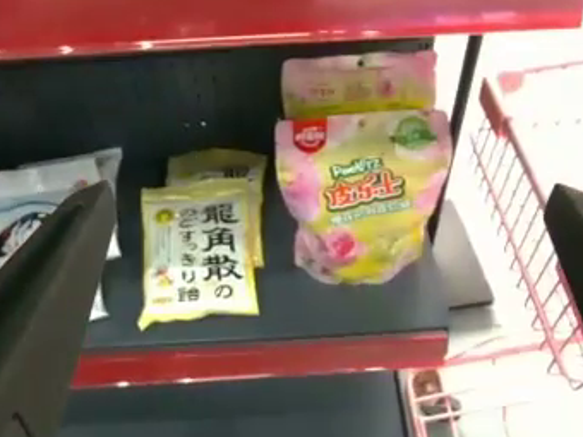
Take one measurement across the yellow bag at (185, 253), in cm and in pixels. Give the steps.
Real size ≈ 11.8 cm
Edges: (145, 256), (247, 249)
Size in the image = √((247 - 145)² + (256 - 249)²) = 102 px
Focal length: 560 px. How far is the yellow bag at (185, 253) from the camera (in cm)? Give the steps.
Distance = focal length × real size / size in the image = 560 × 11.8 / 102 = 64.8 cm
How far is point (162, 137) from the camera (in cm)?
74.6
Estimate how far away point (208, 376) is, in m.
0.61
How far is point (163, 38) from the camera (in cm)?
28.3
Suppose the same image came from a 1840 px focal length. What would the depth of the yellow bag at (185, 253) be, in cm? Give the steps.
Distance = focal length × real size / size in the image = 1840 × 11.8 / 102 = 212.9 cm
